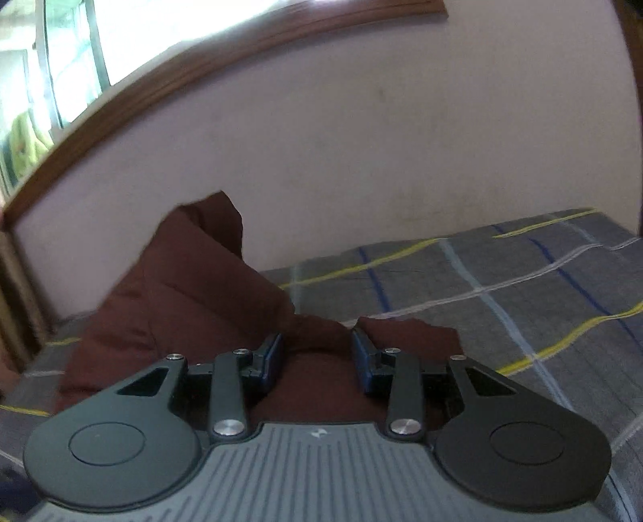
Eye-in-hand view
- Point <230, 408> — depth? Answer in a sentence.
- Point <230, 408> is at a depth of 6.6 cm.
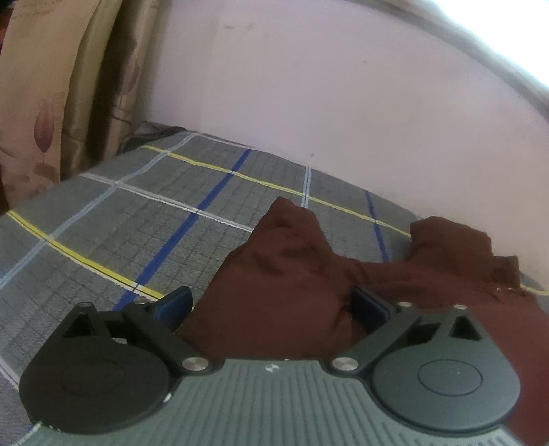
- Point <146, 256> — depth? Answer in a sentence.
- Point <146, 256> is at a depth of 17.5 cm.
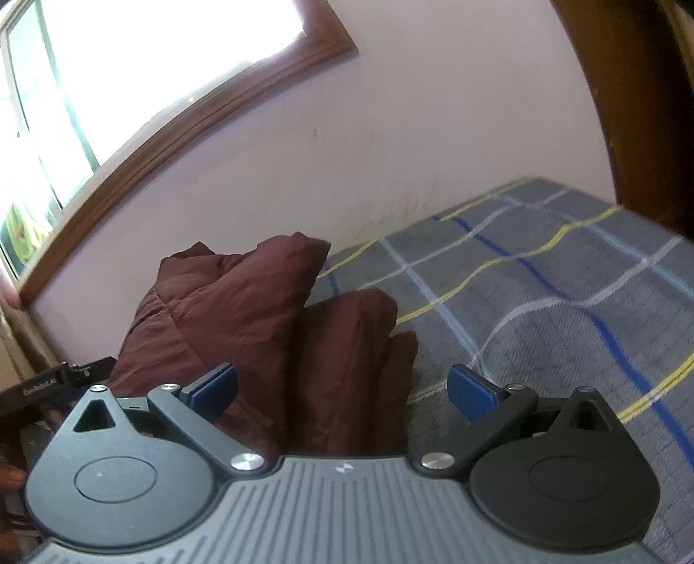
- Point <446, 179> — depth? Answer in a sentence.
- Point <446, 179> is at a depth of 59.3 cm.
